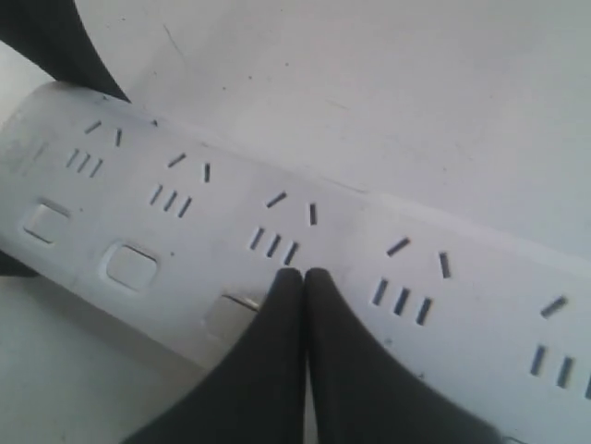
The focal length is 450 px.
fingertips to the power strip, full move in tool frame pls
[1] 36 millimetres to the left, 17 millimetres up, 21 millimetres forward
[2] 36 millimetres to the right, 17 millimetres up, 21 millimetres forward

1

